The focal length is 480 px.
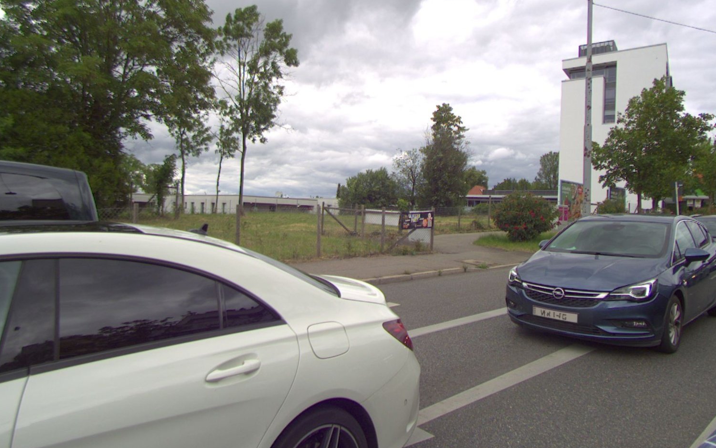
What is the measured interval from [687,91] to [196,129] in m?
32.4

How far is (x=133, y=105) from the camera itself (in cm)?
2371

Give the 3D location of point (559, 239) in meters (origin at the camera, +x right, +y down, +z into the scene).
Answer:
(2.75, 0.19, 6.65)

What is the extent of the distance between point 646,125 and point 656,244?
79.4 feet

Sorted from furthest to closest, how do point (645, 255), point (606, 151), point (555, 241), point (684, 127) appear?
point (606, 151), point (684, 127), point (555, 241), point (645, 255)

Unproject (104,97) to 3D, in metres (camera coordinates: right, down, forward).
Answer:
(-12.95, -6.21, 23.59)

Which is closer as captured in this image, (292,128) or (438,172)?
(292,128)

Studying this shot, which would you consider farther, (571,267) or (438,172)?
(438,172)

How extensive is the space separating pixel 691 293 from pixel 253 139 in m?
29.1

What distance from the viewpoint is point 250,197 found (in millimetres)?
59754

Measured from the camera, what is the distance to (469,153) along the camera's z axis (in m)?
59.1

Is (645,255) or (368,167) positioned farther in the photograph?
(368,167)

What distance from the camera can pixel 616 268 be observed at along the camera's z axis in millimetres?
5232

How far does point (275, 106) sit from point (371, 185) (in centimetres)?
2574

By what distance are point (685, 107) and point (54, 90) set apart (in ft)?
111

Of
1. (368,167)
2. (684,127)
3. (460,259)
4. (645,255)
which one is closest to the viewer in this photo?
(645,255)

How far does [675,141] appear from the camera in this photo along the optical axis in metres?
26.2

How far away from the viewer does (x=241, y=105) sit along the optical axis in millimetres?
32449

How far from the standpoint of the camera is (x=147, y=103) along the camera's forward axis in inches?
1067

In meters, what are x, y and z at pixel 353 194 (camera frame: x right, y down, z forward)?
(-0.52, -3.34, 55.21)

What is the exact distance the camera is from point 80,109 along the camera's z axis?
83.0ft

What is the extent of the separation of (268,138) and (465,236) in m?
16.6

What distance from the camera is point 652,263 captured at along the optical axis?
17.4 ft
